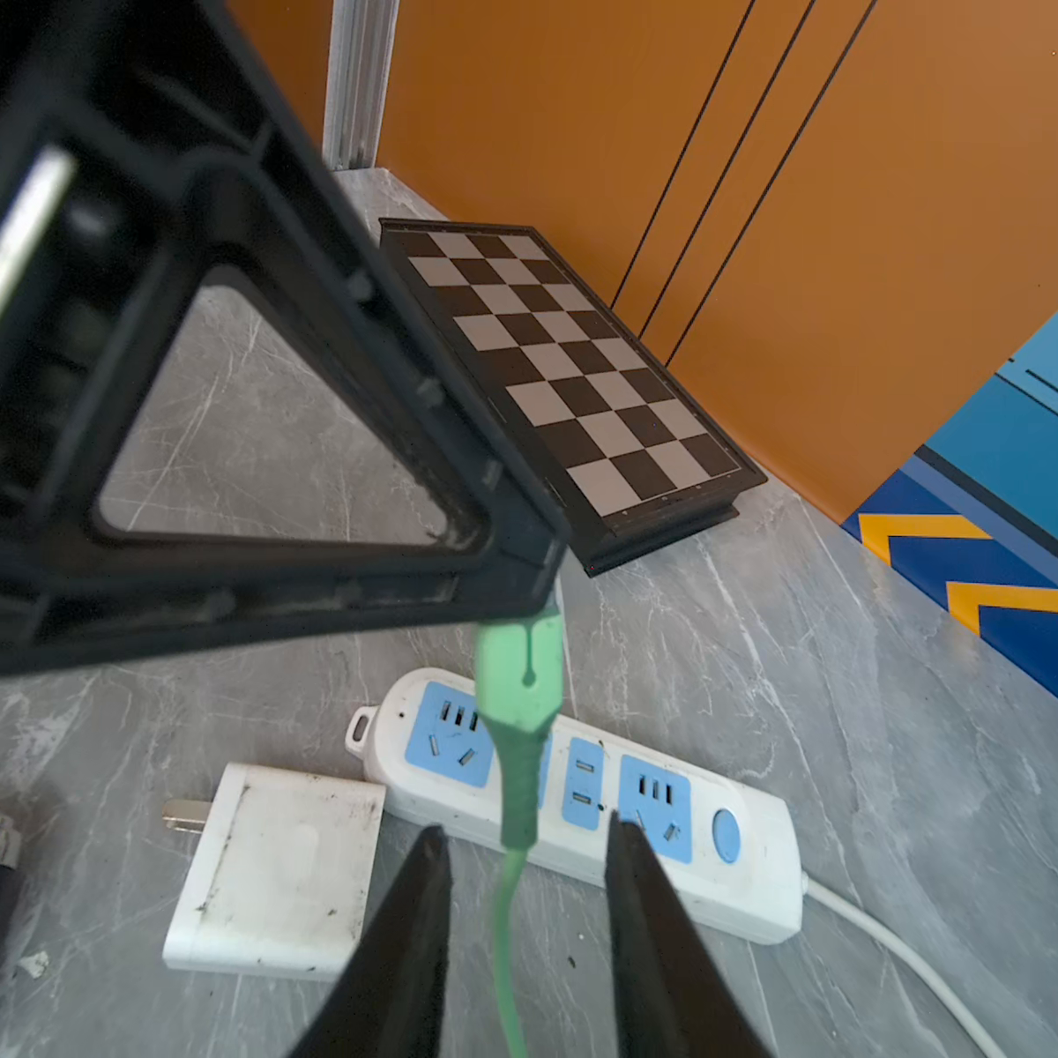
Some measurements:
Operator: If I'm looking through this camera, how far away is the charger block? I need it in cm. Round it. Tell me briefly.
Robot: Depth: 19 cm.
Operator: I'd like to know the width of the charger block. I need it in cm. Round it. Tell me briefly.
Robot: Roughly 5 cm.
